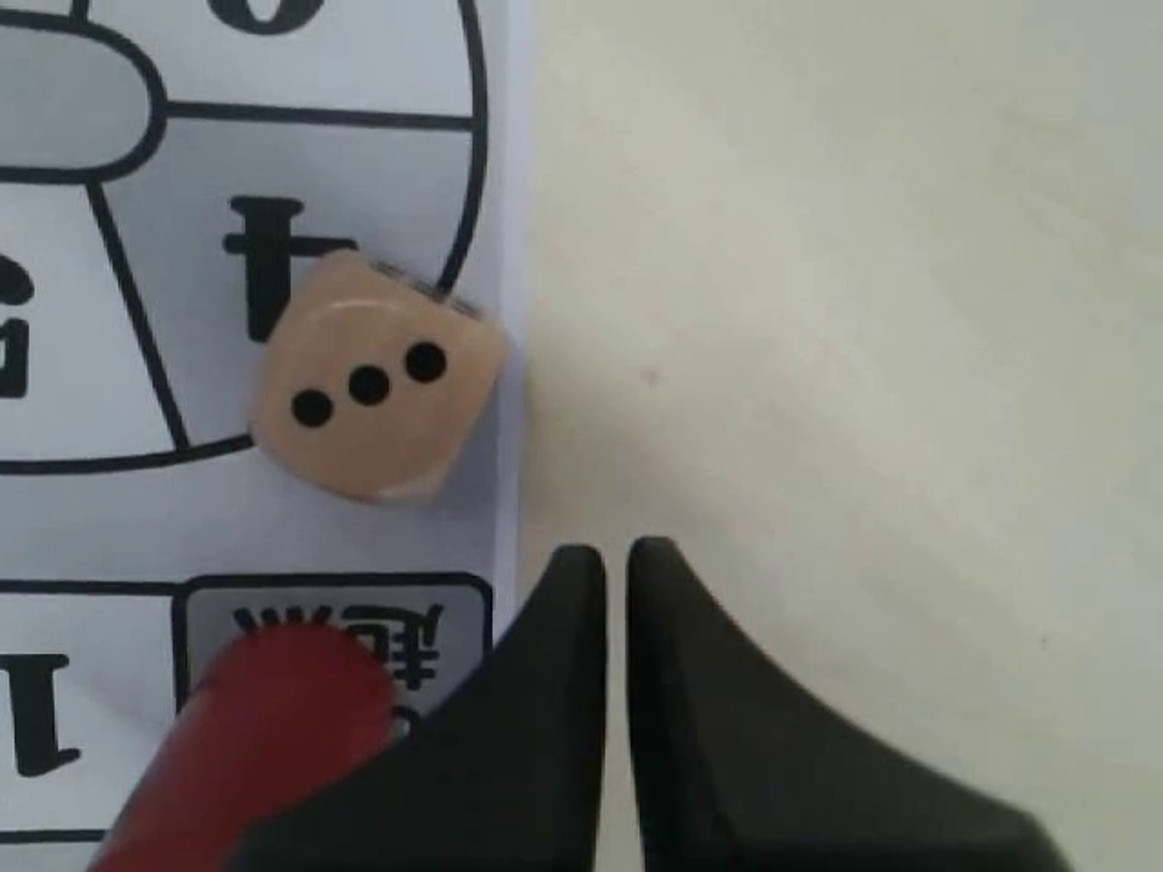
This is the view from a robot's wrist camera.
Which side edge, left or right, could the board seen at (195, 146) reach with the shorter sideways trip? left
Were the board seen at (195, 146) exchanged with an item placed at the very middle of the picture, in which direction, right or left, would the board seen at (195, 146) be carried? right
